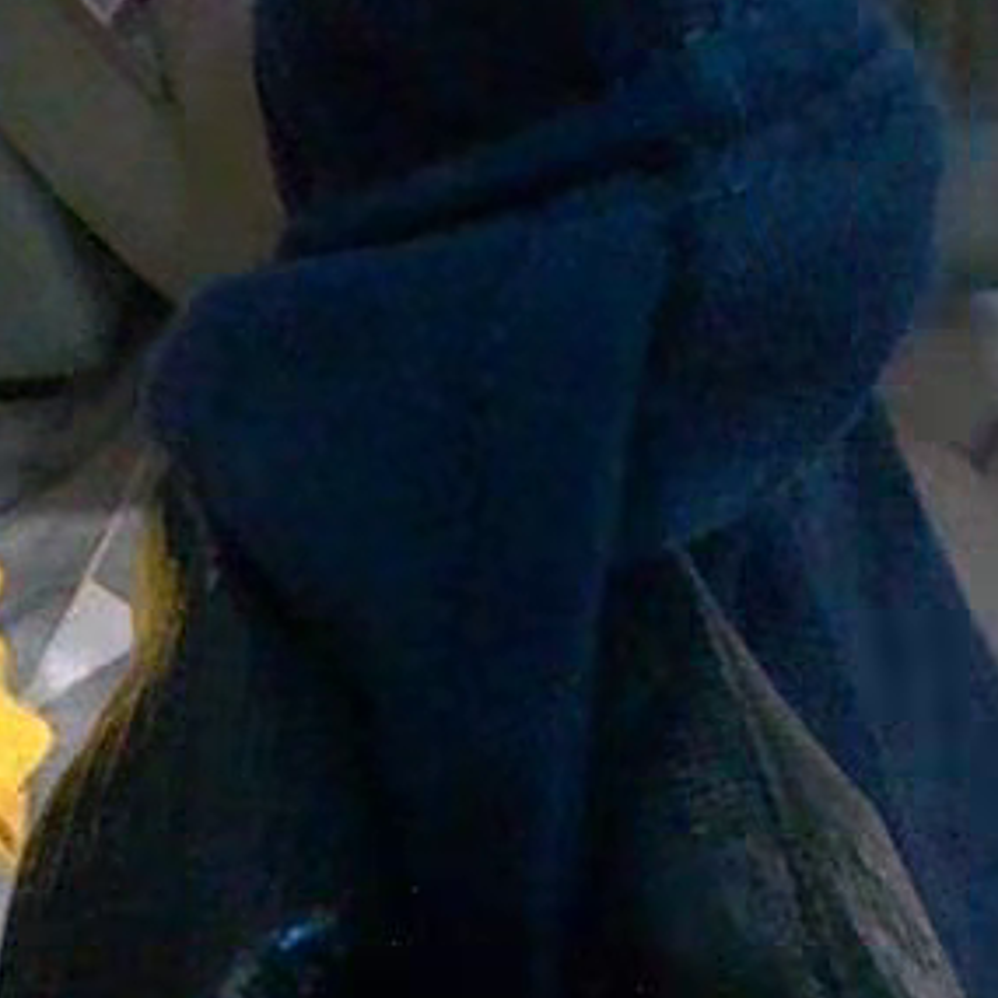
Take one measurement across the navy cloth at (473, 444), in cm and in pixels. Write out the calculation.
Physical span ≈ 3.7 cm
Opposite edges: (204, 501), (883, 358)
Span in the image = √((883 − 204)² + (501 − 358)²) = 694 px
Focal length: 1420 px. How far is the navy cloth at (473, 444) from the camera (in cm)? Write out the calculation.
Depth = focal length × physical span / span in the image = 1420 × 3.7 / 694 = 7.6 cm
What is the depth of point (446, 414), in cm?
6.7
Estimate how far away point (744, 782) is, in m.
0.060
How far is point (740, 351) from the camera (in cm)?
7.2
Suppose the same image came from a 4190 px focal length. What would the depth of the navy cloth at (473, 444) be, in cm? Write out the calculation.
Depth = focal length × physical span / span in the image = 4190 × 3.7 / 694 = 22.3 cm
